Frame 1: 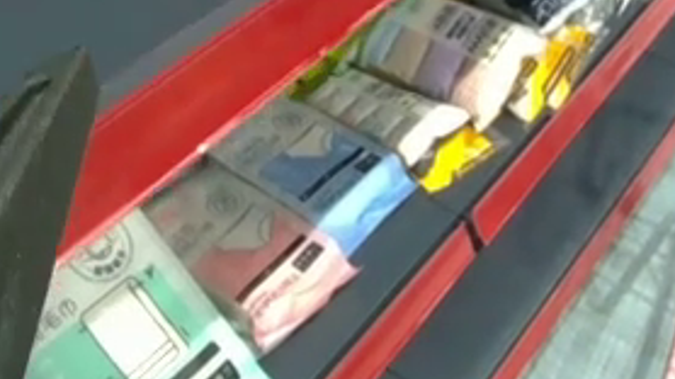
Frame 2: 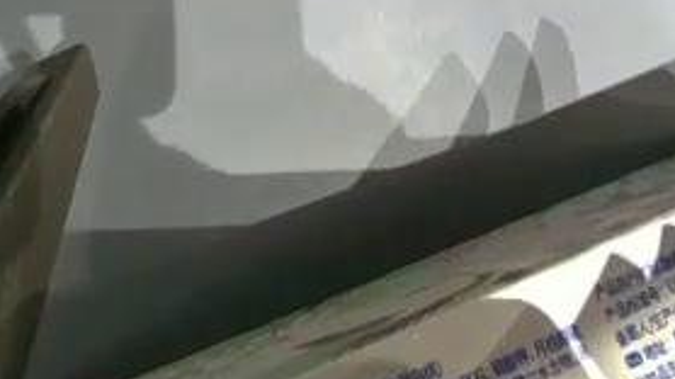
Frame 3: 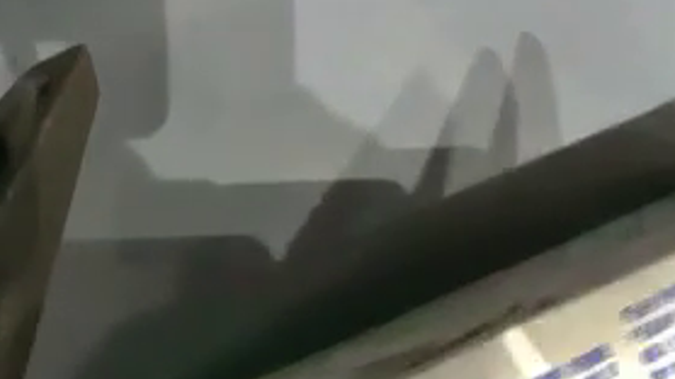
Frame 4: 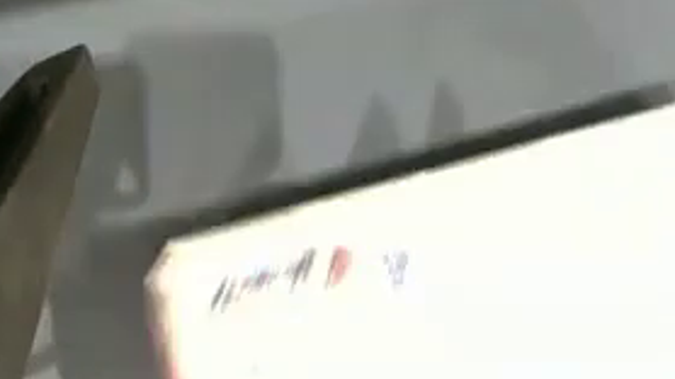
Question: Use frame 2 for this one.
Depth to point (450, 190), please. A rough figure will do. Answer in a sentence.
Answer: The range from the camera to point (450, 190) is 165 millimeters.

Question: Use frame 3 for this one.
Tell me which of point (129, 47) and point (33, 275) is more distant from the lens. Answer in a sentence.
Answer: Between point (129, 47) and point (33, 275), the greater distance from the camera belongs to point (129, 47).

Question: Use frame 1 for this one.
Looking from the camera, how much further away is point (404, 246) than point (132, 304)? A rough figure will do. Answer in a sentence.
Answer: How much farther point (404, 246) is than point (132, 304) from the camera: 143 millimeters.

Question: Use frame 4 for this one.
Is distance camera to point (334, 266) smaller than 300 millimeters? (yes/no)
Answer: Yes

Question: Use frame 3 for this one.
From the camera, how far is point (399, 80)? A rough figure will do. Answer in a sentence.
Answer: The camera is separated from point (399, 80) by 172 millimeters.

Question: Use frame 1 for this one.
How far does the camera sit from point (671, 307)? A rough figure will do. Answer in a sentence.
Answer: From the lens, point (671, 307) is about 1320 millimeters away.

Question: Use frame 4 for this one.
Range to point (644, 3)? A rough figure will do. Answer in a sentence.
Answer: The camera is separated from point (644, 3) by 293 millimeters.

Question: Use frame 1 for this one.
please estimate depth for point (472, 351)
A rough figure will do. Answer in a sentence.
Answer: From the lens, point (472, 351) is about 1142 millimeters away.

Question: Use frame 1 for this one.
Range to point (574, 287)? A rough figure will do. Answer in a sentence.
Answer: The image puts point (574, 287) at a depth of 1240 millimeters.

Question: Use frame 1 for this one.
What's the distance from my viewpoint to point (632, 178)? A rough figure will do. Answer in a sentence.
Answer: Looking through the camera, point (632, 178) is about 1342 millimeters away.

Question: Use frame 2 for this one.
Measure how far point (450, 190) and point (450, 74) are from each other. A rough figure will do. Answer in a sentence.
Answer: Measured in 3D, the distance from point (450, 190) to point (450, 74) is 24 millimeters.

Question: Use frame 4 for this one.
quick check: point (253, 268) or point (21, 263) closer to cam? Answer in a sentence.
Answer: Comparing point (253, 268) and point (21, 263), the smaller distance from the camera belongs to point (21, 263).

